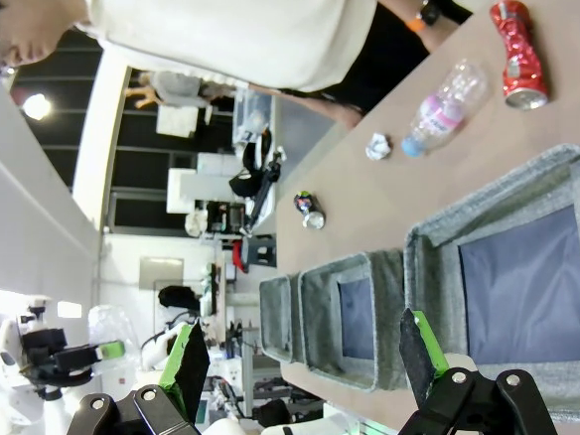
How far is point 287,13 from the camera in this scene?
569 mm

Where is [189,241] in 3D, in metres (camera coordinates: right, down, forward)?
(-1.595, 0.379, 5.600)

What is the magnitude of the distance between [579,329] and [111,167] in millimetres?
5713

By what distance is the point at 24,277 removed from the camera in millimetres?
2431

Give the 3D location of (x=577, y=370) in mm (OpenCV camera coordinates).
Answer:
(280, 146, 249)

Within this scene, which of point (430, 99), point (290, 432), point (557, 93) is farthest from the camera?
point (290, 432)

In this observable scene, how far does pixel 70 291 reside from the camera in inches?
140.21

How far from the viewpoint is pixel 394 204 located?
0.606 metres

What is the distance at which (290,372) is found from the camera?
1055mm

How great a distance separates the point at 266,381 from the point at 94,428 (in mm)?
2524

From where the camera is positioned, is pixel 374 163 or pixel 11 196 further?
pixel 11 196

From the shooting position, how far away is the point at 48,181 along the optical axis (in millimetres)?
2925

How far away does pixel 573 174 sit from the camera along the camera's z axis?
23.9 cm

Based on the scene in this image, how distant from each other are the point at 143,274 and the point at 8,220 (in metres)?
3.211

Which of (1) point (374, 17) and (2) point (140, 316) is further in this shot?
(2) point (140, 316)

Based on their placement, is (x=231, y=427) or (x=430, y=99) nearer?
(x=430, y=99)

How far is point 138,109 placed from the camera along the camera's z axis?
17.483ft

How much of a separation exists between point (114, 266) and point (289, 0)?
5345mm

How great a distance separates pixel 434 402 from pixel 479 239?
0.383 meters

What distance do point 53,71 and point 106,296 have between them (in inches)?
146.81

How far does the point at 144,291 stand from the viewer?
5226 millimetres

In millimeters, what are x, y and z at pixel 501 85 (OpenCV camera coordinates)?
(265, -168, 384)

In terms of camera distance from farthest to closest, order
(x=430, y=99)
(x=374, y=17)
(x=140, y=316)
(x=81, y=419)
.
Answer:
(x=140, y=316) → (x=374, y=17) → (x=430, y=99) → (x=81, y=419)
